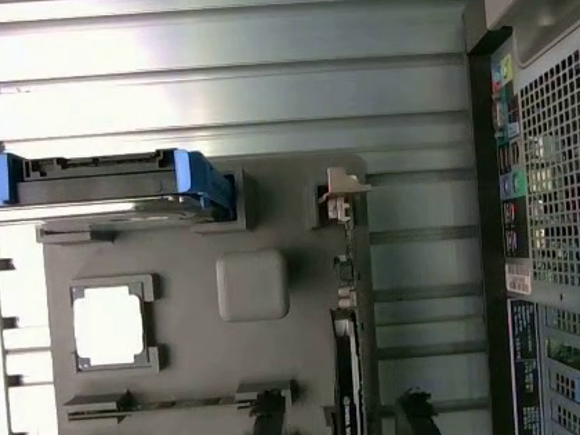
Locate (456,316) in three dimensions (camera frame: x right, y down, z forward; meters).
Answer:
(0.114, 0.068, 0.364)

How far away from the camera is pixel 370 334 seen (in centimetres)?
36.1

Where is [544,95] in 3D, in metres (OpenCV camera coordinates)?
(0.134, -0.064, 0.283)

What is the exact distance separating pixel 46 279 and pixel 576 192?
0.324 meters

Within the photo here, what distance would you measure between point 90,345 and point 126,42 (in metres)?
0.205

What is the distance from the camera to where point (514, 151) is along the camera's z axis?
0.328 metres

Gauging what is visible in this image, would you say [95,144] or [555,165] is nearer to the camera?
[555,165]

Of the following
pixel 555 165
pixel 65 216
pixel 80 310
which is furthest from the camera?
pixel 80 310

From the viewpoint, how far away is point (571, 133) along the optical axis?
0.259m

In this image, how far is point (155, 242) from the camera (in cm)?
36.6

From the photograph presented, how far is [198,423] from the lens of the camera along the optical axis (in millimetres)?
357

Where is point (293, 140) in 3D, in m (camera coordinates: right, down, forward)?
(0.003, -0.052, 0.374)

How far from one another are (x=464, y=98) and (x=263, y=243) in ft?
0.552

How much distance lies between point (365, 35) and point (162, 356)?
0.257 m

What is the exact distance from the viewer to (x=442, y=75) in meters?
0.372

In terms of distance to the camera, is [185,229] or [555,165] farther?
[185,229]

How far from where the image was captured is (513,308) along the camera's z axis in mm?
347

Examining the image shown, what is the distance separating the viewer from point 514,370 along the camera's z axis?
345mm

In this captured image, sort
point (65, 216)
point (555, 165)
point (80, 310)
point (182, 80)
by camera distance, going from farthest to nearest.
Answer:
point (182, 80)
point (80, 310)
point (555, 165)
point (65, 216)

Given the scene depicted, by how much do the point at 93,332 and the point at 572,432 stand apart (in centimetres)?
29.6

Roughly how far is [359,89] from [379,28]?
1.71 inches

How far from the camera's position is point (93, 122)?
1.244 ft

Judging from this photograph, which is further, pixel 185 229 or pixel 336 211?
pixel 185 229
